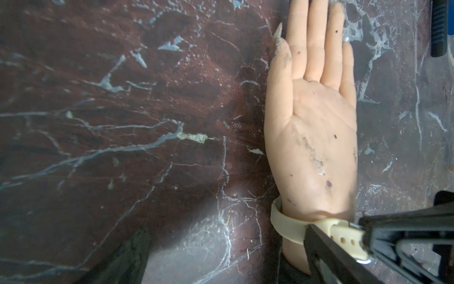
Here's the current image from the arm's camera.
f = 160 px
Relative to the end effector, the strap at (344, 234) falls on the right.
